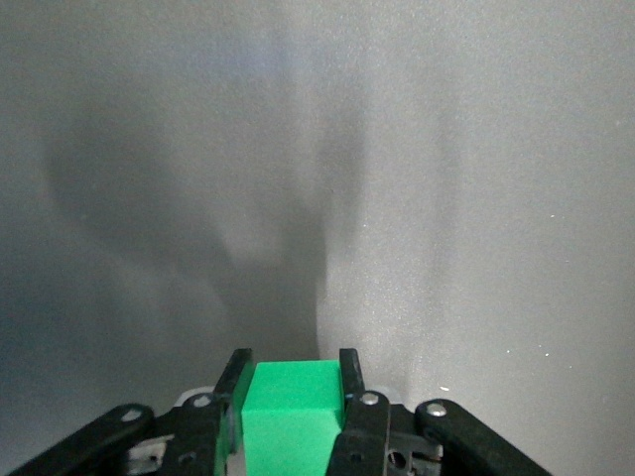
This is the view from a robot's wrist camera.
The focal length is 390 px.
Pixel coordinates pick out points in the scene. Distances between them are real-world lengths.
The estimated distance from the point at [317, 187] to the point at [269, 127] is 34 mm.
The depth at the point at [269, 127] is 169 mm.
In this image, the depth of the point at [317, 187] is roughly 178 mm.
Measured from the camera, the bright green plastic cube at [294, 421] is 126 mm away.
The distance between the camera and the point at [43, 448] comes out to 214 mm.
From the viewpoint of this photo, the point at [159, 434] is 109 mm away.
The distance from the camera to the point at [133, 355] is 199 mm.
